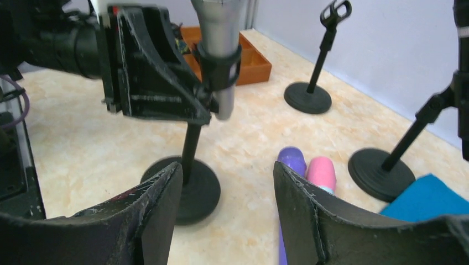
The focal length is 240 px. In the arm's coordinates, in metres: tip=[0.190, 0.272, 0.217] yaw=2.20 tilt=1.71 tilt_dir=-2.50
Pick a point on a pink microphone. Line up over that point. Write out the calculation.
Pink microphone: pixel (321, 172)
Where the gripper would land: below the picture
Error right in the picture ≈ 0.158 m
Error up in the picture ≈ 0.136 m
Picture right, in the arm's axes = (cos(yaw), sin(yaw)) = (cos(2.20), sin(2.20)) = (-0.589, 0.808)
Picture up, in the arm's axes = (-sin(yaw), cos(yaw)) = (-0.808, -0.589)
Move = error right × picture right + error up × picture up = 0.158 × (-0.589, 0.808) + 0.136 × (-0.808, -0.589) = (-0.203, 0.048) m
Goal = tip + move = (0.190, 0.272) + (-0.203, 0.048) = (-0.013, 0.320) m
Distance to move = √((-0.203)² + 0.048²) = 0.209 m
Lined up before moving (within 0.02 m)? 0.209 ≥ 0.02, so no
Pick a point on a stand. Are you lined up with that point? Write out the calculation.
Stand: pixel (201, 191)
Where the gripper would land: below the picture
Error right in the picture ≈ -0.022 m
Error up in the picture ≈ 0.097 m
Picture right, in the arm's axes = (cos(yaw), sin(yaw)) = (cos(2.20), sin(2.20)) = (-0.589, 0.808)
Picture up, in the arm's axes = (-sin(yaw), cos(yaw)) = (-0.808, -0.589)
Move = error right × picture right + error up × picture up = -0.022 × (-0.589, 0.808) + 0.097 × (-0.808, -0.589) = (-0.065, -0.075) m
Goal = tip + move = (0.190, 0.272) + (-0.065, -0.075) = (0.125, 0.197) m
Distance to move = √((-0.065)² + (-0.075)²) = 0.099 m
Lined up (within 0.02 m)? 0.099 ≥ 0.02, so no
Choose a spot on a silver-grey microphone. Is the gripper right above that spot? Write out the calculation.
Silver-grey microphone: pixel (219, 12)
Where the gripper would land: below the picture
Error right in the picture ≈ -0.014 m
Error up in the picture ≈ 0.094 m
Picture right, in the arm's axes = (cos(yaw), sin(yaw)) = (cos(2.20), sin(2.20)) = (-0.589, 0.808)
Picture up, in the arm's axes = (-sin(yaw), cos(yaw)) = (-0.808, -0.589)
Move = error right × picture right + error up × picture up = -0.014 × (-0.589, 0.808) + 0.094 × (-0.808, -0.589) = (-0.068, -0.067) m
Goal = tip + move = (0.190, 0.272) + (-0.068, -0.067) = (0.122, 0.205) m
Distance to move = √((-0.068)² + (-0.067)²) = 0.095 m
Lined up (within 0.02 m)? 0.095 ≥ 0.02, so no
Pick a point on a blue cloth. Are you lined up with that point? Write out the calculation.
Blue cloth: pixel (427, 201)
Where the gripper would land: below the picture
Error right in the picture ≈ 0.327 m
Error up in the picture ≈ 0.104 m
Picture right, in the arm's axes = (cos(yaw), sin(yaw)) = (cos(2.20), sin(2.20)) = (-0.589, 0.808)
Picture up, in the arm's axes = (-sin(yaw), cos(yaw)) = (-0.808, -0.589)
Move = error right × picture right + error up × picture up = 0.327 × (-0.589, 0.808) + 0.104 × (-0.808, -0.589) = (-0.277, 0.203) m
Goal = tip + move = (0.190, 0.272) + (-0.277, 0.203) = (-0.087, 0.475) m
Distance to move = √((-0.277)² + 0.203²) = 0.343 m
Lined up (within 0.02 m)? 0.343 ≥ 0.02, so no
